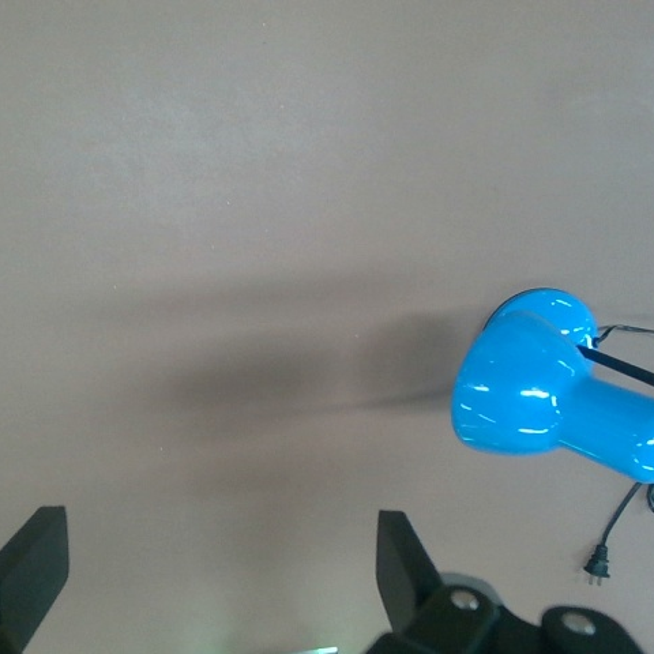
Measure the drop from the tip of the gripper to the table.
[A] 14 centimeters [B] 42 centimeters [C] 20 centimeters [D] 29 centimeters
[B] 42 centimeters
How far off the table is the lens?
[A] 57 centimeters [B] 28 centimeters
[A] 57 centimeters
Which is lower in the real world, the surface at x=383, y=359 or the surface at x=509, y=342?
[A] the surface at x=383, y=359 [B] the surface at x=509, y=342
[A] the surface at x=383, y=359
